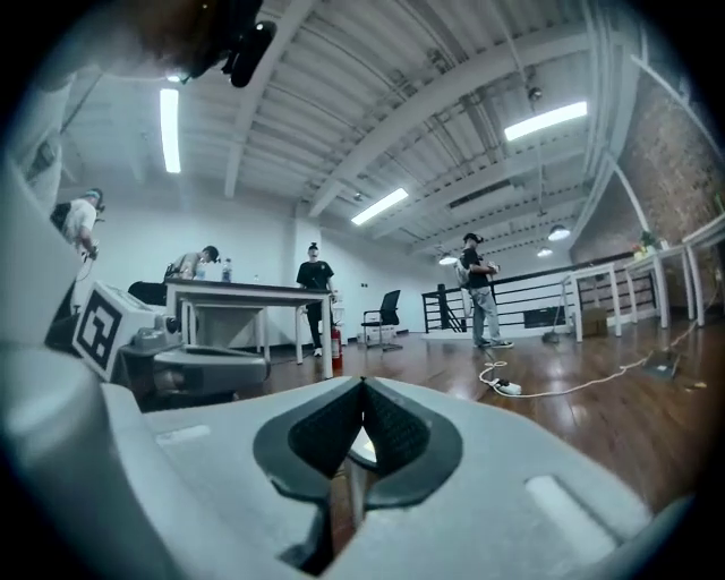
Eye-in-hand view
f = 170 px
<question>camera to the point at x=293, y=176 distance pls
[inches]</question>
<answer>Depth: 98.1 in.</answer>
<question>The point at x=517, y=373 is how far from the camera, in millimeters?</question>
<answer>I'd say 907 mm.</answer>
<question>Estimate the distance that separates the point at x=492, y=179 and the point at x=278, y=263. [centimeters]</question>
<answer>Looks like 416.1 cm.</answer>
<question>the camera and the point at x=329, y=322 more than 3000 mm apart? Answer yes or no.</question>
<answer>no</answer>
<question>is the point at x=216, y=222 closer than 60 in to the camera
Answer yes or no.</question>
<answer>no</answer>
